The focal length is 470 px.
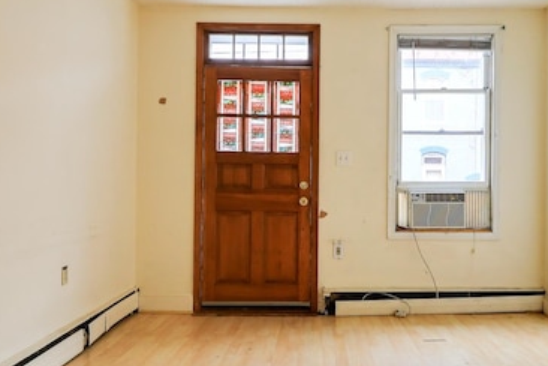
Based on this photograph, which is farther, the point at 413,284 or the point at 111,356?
the point at 413,284

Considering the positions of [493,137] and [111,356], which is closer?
[111,356]

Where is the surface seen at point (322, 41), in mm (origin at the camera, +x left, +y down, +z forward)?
(-415, -1190, 3965)

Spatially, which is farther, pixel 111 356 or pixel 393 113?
pixel 393 113

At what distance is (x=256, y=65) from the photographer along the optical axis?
402cm

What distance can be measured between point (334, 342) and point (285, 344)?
0.34 meters

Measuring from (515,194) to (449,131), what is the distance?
0.76m

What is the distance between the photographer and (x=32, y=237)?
8.23ft

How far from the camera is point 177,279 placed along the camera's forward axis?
4.00m

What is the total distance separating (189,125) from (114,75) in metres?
0.71

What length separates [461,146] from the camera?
3.96 meters

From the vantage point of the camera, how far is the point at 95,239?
3.25 m

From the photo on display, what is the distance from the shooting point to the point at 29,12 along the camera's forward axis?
2486 mm

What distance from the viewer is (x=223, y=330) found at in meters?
3.49

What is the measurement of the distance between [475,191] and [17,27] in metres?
3.45

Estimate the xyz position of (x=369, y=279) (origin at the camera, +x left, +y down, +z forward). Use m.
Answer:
(-0.80, 0.81, 3.93)

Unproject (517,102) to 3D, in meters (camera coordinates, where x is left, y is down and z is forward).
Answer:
(-2.05, -0.68, 3.88)

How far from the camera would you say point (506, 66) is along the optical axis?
153 inches

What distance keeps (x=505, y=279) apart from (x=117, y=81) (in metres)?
3.51

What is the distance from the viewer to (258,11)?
156 inches

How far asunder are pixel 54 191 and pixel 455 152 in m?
3.06
